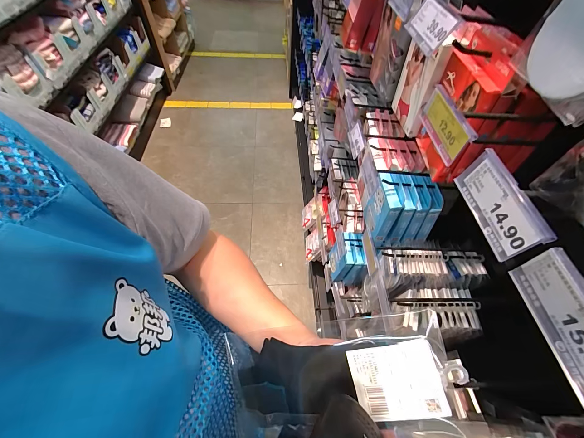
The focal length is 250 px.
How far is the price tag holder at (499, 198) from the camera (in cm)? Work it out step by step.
Endpoints: (484, 150), (551, 242)
Real size ≈ 10.8 cm
Size in pixels = √((551 − 484)² + (242 − 150)²) = 114 px
Depth = focal length × real size ÷ size in pixels = 250 × 10.8 ÷ 114 = 23.7 cm
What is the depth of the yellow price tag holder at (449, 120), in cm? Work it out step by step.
Endpoints: (439, 84), (449, 166)
Real size ≈ 10.1 cm
Size in pixels = √((449 − 439)² + (166 − 84)²) = 83 px
Depth = focal length × real size ÷ size in pixels = 250 × 10.1 ÷ 83 = 30.4 cm
